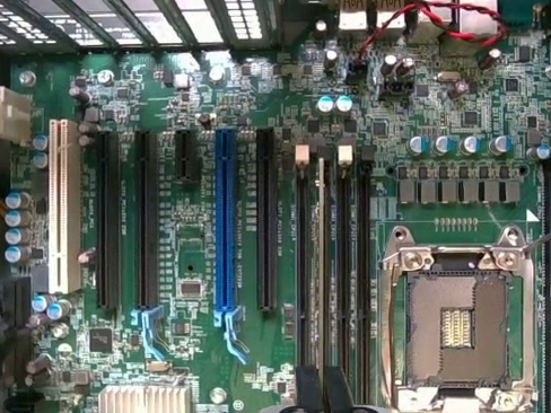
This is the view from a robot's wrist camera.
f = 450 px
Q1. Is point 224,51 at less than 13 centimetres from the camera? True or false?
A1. false

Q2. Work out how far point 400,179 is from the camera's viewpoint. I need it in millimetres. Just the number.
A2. 224

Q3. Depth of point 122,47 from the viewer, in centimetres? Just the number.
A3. 23.1

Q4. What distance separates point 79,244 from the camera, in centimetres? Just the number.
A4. 23.1

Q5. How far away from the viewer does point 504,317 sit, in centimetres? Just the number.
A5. 21.9

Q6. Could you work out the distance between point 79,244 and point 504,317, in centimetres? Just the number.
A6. 22.0

